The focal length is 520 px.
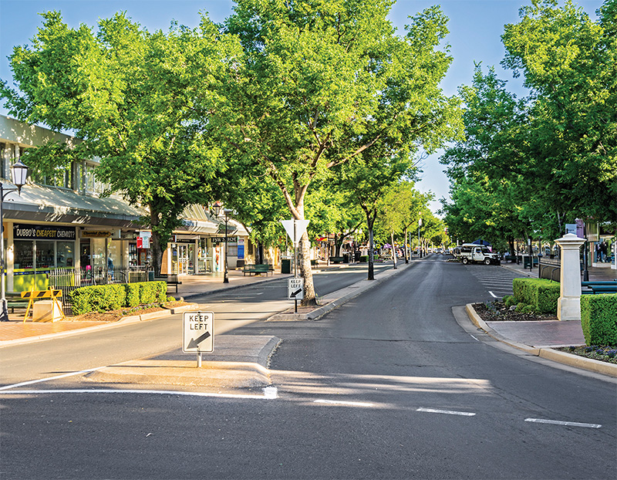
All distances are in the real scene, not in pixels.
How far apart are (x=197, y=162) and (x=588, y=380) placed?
18896 millimetres

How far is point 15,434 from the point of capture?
5.70 m

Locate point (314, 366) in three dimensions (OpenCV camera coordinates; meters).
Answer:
(0.10, 2.23, 9.24)

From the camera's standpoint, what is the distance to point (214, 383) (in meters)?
7.78

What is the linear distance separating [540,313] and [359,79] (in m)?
9.25

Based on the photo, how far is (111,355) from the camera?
1073cm

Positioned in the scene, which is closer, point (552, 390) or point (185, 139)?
point (552, 390)

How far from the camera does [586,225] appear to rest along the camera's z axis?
175ft

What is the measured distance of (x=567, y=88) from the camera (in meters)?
17.8

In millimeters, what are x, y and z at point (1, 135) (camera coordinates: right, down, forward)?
(-13672, -4649, 23281)

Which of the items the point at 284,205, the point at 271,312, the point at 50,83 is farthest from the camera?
the point at 284,205

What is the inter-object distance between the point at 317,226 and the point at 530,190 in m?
25.4

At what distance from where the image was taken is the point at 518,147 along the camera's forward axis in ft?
68.6

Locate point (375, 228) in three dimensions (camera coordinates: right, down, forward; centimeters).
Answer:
(847, -152, 6644)

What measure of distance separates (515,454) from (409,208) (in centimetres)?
5074

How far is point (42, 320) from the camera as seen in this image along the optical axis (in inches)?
651

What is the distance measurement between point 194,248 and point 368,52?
103 feet

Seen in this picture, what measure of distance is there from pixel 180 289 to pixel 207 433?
83.0 feet

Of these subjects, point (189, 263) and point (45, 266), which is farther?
point (189, 263)

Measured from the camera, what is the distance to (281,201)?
1654 inches

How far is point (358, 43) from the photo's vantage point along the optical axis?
18.0m

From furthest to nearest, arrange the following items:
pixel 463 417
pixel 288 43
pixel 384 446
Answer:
pixel 288 43 > pixel 463 417 > pixel 384 446

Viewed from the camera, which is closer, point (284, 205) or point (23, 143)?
point (23, 143)
